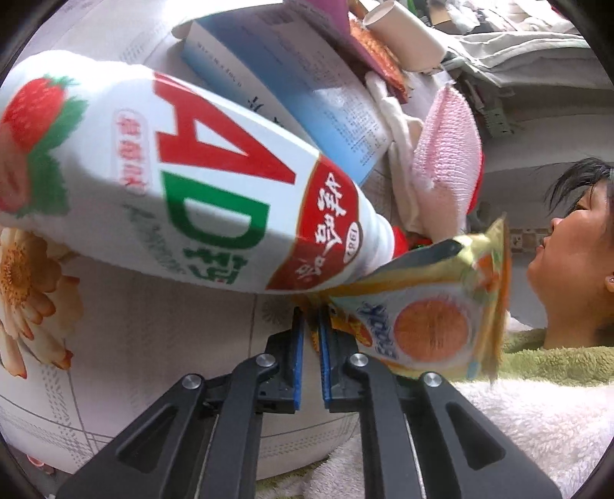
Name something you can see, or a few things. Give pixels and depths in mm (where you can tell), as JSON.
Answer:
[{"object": "blue box", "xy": [307, 88], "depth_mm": 94}, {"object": "pink knitted cloth", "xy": [447, 153], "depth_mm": 105}, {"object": "yellow snack wrapper", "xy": [429, 326]}, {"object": "white drink bottle", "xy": [184, 180], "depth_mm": 45}, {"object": "floral tablecloth", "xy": [127, 345], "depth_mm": 85}, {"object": "pale paper cup", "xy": [406, 27]}]

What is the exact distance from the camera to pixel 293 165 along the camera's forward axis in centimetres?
6.3

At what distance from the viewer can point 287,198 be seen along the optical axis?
0.061 meters

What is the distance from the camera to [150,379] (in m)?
0.090

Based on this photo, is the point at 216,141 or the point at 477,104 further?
the point at 477,104

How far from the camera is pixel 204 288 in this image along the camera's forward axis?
0.351 feet

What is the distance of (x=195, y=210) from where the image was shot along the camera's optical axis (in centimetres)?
4.8

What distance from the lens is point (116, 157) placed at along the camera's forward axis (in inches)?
1.40

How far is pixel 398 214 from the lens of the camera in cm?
17.6

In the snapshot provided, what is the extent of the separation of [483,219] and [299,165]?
5.760 feet

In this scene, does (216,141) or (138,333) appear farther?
(138,333)

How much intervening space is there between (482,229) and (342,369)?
5.415 ft

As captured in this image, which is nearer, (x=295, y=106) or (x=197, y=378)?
(x=197, y=378)

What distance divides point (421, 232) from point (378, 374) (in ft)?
0.440

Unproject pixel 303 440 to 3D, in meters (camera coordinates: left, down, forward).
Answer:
(0.001, 0.137, 0.141)

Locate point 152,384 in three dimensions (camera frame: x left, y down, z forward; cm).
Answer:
(7.8, 6.4, 9.0)

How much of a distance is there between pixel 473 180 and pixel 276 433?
22.2cm

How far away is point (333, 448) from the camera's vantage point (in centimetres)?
16.2
